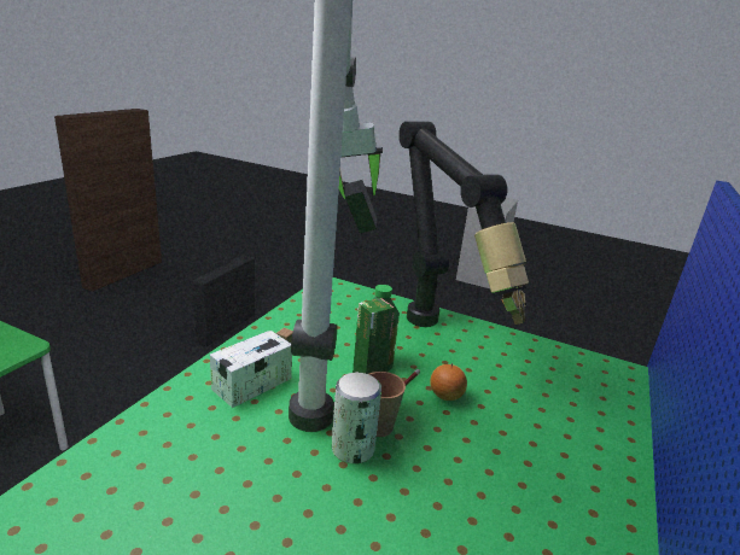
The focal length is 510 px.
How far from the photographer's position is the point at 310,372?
0.778 metres

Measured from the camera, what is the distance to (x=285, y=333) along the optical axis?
1021 millimetres

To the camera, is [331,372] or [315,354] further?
[331,372]

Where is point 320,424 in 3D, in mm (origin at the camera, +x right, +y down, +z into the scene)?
(-78, 231, 807)

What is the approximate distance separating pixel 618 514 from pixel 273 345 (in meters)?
0.583

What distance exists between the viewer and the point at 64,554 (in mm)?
595

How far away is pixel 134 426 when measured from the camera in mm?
790

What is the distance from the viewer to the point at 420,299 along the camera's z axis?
1134 mm

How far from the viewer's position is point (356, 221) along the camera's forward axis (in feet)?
4.045

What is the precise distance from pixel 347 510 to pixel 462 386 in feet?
1.006

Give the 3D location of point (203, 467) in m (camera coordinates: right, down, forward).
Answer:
(-0.237, 0.270, 0.730)

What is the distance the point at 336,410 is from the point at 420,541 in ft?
0.658

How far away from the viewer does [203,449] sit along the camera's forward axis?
760 millimetres

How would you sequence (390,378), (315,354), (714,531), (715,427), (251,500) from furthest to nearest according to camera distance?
(390,378) → (315,354) → (251,500) → (715,427) → (714,531)

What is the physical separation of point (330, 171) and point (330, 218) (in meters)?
0.064

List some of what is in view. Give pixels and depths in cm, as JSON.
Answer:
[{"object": "block", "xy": [360, 206], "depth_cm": 120.4}, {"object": "box", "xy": [250, 368], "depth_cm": 84.6}, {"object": "can", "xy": [355, 418], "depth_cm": 72.0}]

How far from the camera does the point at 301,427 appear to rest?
807mm

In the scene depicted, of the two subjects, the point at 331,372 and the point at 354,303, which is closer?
the point at 331,372
